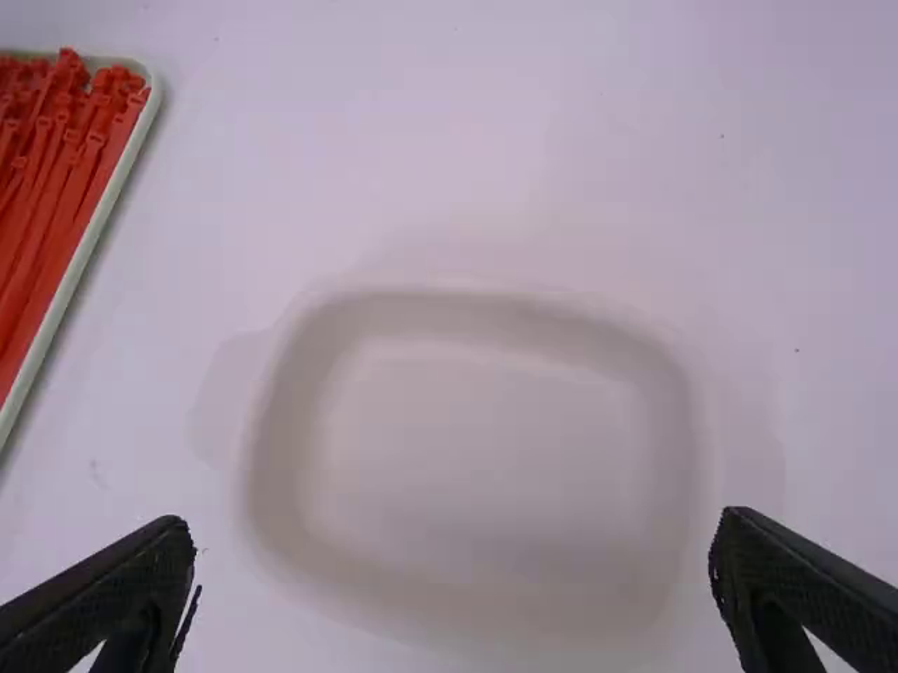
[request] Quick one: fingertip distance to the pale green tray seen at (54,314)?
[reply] 303 mm.
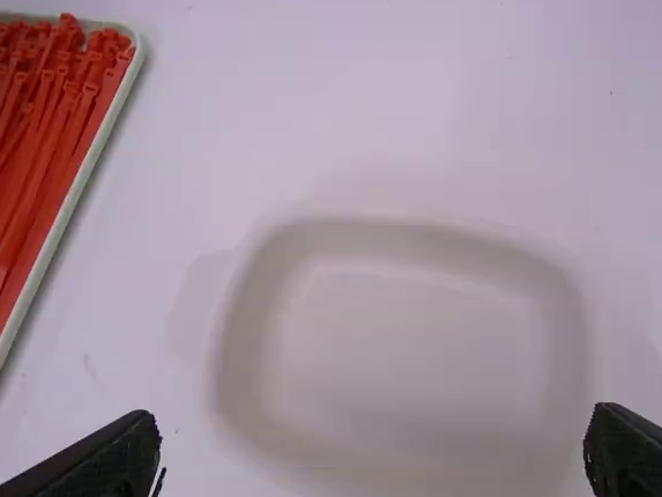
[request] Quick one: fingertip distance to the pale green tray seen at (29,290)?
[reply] 290 mm.
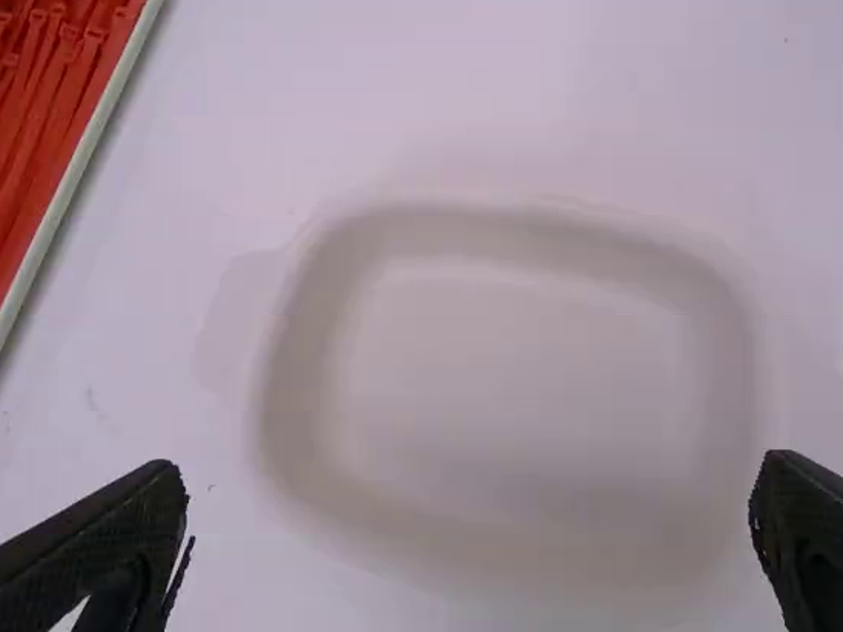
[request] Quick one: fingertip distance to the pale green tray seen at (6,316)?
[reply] 291 mm.
